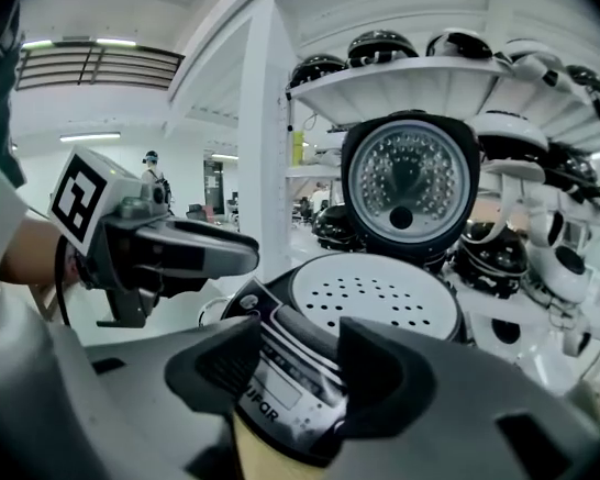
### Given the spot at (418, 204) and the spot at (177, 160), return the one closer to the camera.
The spot at (418, 204).

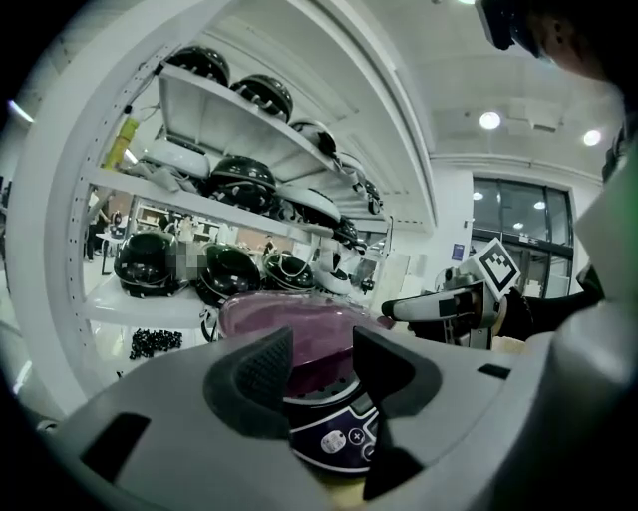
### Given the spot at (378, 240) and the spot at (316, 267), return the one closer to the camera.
The spot at (316, 267).

